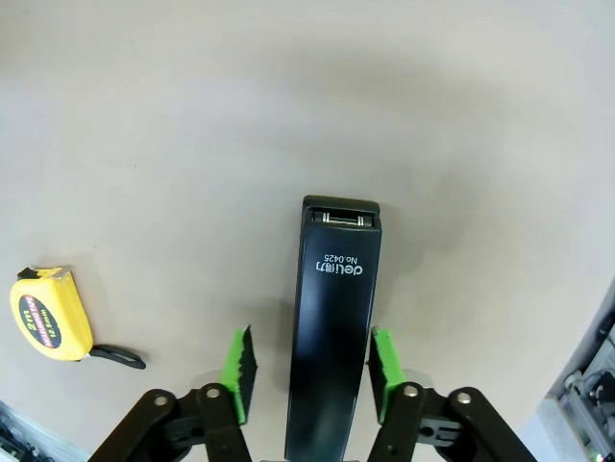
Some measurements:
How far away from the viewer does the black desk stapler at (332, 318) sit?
Approximately 12.4 cm.
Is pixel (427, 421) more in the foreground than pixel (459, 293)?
yes
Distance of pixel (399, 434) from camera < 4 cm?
no
